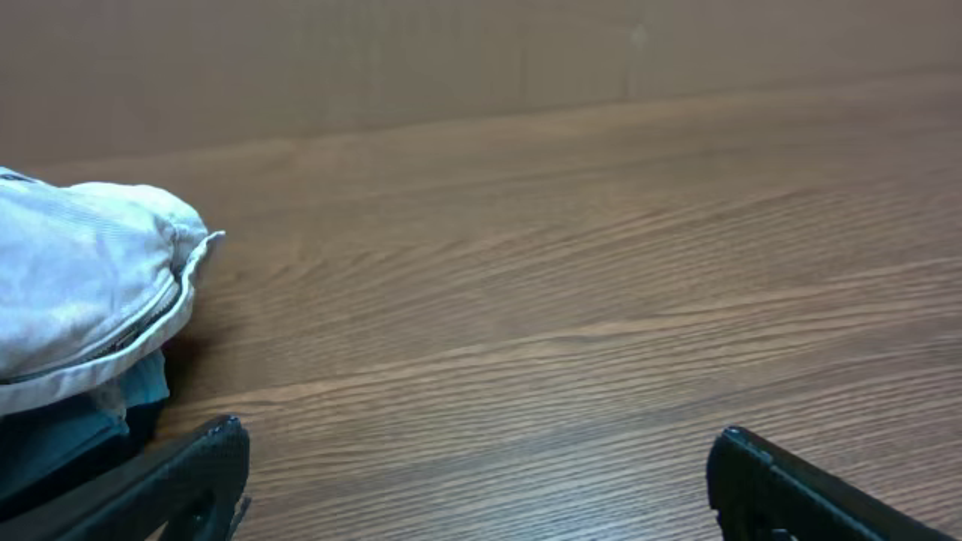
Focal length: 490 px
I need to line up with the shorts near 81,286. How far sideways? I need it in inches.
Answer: left: 6.1
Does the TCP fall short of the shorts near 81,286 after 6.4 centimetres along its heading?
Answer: yep
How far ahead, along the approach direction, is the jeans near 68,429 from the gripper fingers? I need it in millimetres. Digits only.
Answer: 89
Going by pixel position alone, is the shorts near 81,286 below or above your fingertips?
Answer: above
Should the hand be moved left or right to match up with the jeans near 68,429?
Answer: left
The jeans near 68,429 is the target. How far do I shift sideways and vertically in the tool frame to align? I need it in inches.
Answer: left: 7.1, then down: 3.3
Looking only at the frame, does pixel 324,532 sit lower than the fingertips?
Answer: yep
